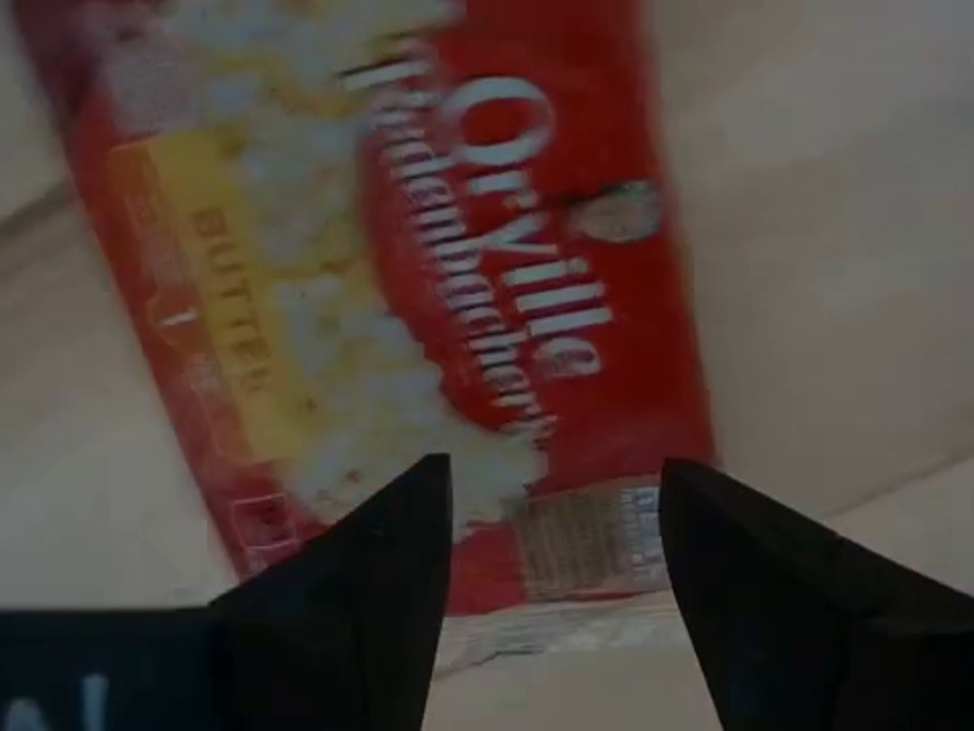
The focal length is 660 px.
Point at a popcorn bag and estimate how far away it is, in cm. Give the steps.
Location: (366, 165)
Opposite edges: (142, 346), (675, 251)
Apparent span = √((675 − 142)² + (346 − 251)²) = 541 px
Physical span ≈ 10.0 cm
Distance from the camera = focal length × physical span ÷ apparent span = 660 × 10.0 ÷ 541 = 12.2 cm
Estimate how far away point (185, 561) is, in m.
0.15
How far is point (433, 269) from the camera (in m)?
0.12
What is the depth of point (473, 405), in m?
0.12
